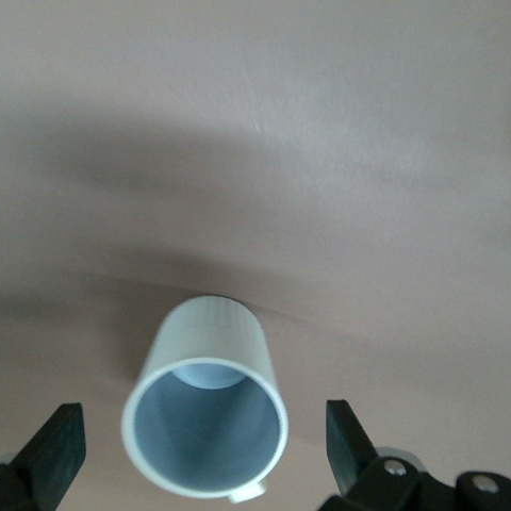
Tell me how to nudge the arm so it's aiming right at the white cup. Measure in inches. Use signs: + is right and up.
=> [-0.3, -2.3]
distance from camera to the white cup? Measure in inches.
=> 10.7
